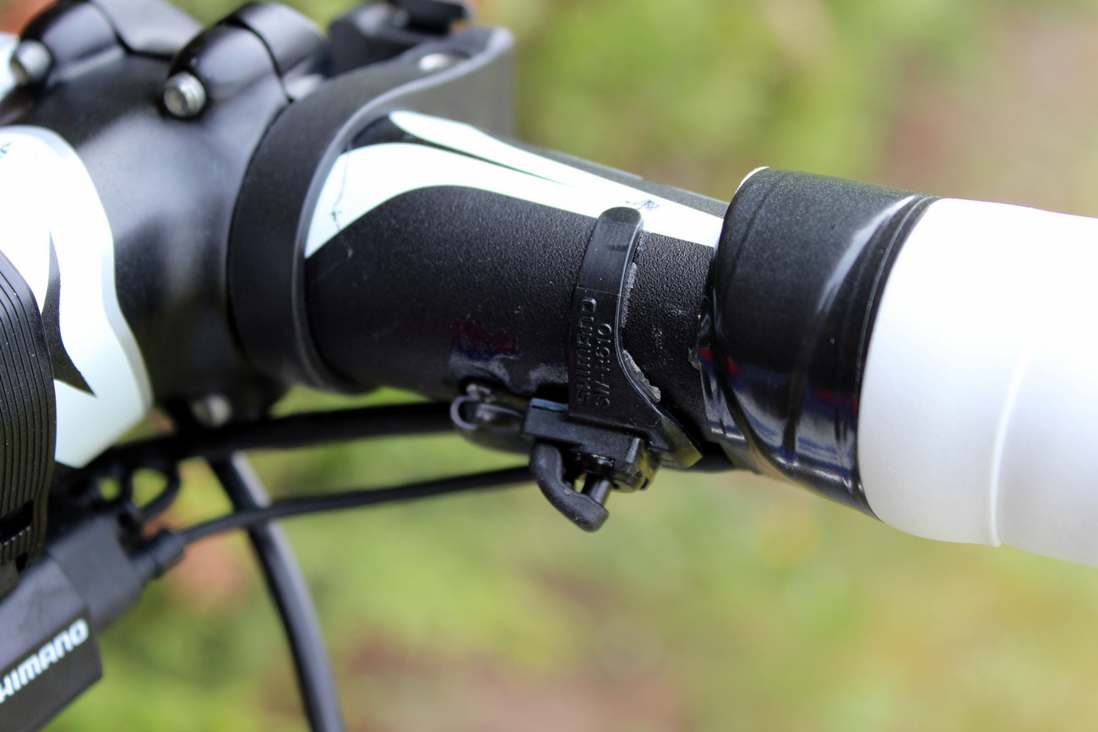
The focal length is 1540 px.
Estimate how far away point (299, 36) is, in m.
0.22
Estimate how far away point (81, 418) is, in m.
0.19
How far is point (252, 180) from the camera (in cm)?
20.0
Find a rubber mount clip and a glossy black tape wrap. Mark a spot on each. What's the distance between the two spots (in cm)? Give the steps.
Rubber mount clip: at (602, 394), depth ≈ 18.2 cm
Glossy black tape wrap: at (798, 321), depth ≈ 16.7 cm
Gap across the image ≈ 2.2 cm
Depth gap = 18.2 − 16.7 = 1.5 cm
Total distance = √(gap across the image² + depth gap²) = √(2.2² + 1.5²) = 2.7 cm
